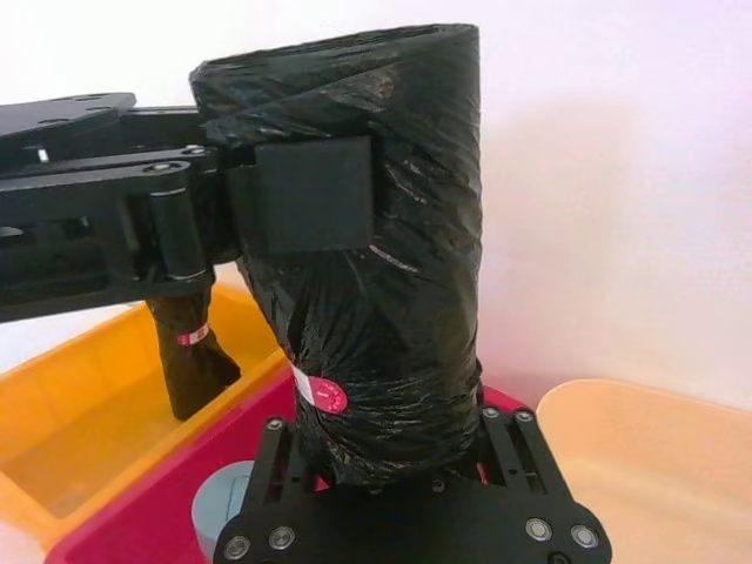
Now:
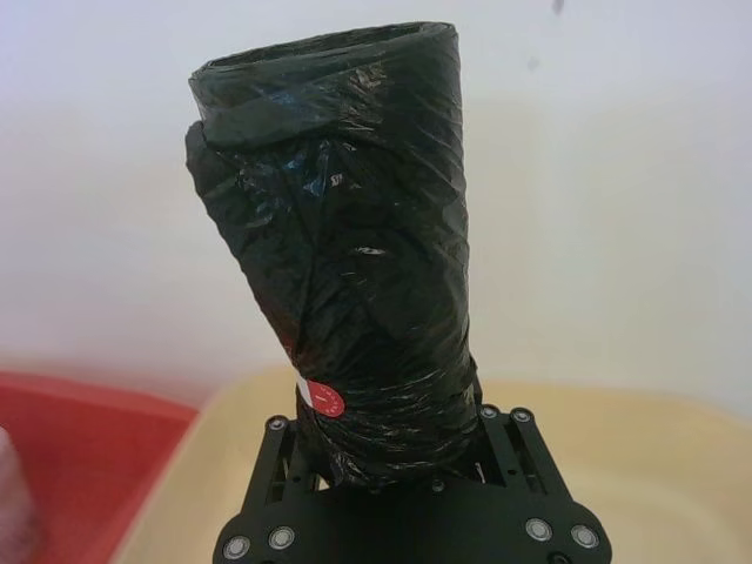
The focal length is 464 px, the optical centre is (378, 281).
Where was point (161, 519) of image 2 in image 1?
hidden
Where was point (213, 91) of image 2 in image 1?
on the gripper
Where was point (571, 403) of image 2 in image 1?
out of view
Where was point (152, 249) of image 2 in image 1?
[499, 258]
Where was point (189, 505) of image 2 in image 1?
hidden
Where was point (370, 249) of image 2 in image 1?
moved
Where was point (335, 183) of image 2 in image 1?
moved
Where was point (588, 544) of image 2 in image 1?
on the gripper
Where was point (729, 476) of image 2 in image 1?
out of view
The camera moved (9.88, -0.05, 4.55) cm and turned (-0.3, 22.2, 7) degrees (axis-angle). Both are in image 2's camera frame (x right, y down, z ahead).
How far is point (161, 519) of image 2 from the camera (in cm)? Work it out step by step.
Same point in image 1: hidden, so can't triangulate
Estimated depth: about 23.4 cm
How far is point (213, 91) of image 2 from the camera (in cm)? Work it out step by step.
Same point in image 1: it moves with the camera, so can't triangulate
Estimated depth: about 7.8 cm
